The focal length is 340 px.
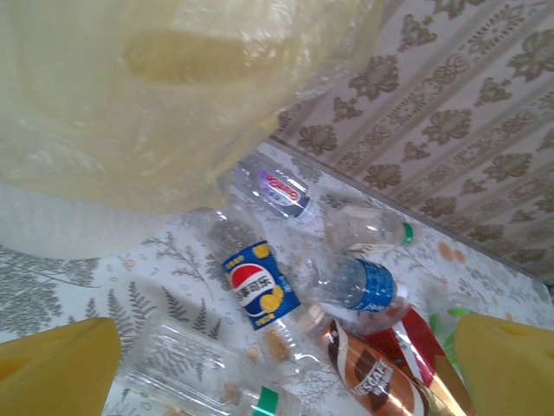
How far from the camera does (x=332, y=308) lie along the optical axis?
17.07 inches

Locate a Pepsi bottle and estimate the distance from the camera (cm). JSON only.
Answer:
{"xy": [260, 290], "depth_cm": 33.1}

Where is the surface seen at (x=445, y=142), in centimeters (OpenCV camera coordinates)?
(25.8, -10.3, 52.2)

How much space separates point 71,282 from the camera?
303mm

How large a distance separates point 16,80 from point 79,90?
18mm

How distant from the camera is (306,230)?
47.5 centimetres

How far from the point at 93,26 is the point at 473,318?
0.447 feet

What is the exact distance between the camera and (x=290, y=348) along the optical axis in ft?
1.17

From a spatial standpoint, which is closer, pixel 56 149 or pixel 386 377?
pixel 56 149

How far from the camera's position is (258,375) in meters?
0.34

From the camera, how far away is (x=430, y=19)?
38.6cm

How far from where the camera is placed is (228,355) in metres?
0.34

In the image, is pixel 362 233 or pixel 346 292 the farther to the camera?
pixel 362 233

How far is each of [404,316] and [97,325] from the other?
38.3 centimetres

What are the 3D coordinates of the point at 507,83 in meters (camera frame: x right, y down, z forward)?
(0.296, -0.162, 0.434)

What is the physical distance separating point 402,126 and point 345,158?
107 millimetres

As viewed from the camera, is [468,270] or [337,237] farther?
[468,270]

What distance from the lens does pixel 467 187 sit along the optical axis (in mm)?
594
